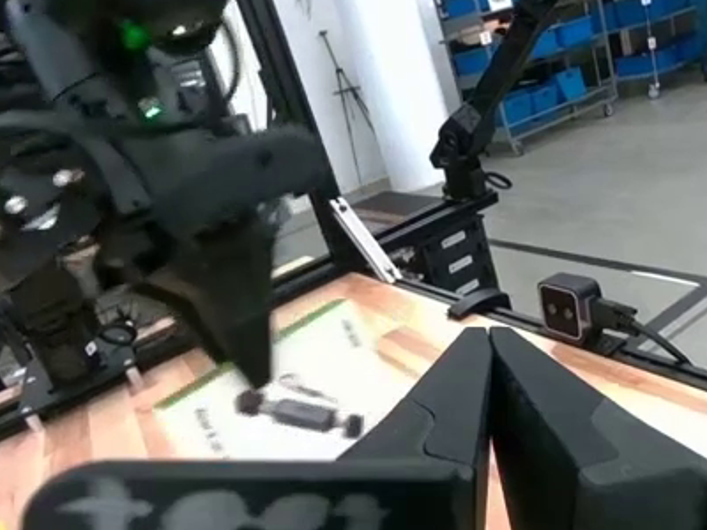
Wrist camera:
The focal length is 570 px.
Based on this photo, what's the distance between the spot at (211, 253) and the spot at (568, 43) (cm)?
About 452.5 cm apart.
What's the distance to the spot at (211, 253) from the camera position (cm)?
26.9 cm or so.
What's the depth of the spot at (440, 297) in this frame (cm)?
Approximately 64.7 cm.
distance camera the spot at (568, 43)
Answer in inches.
I'd say 162.0 in.
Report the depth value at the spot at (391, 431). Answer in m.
It's roughly 0.066 m from the lens.
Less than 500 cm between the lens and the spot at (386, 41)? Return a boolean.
true
